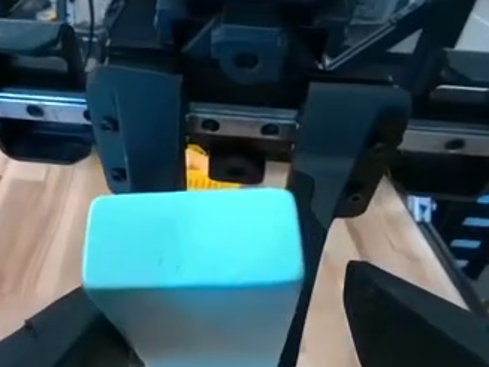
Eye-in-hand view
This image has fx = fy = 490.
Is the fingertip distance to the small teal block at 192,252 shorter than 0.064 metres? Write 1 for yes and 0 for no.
1

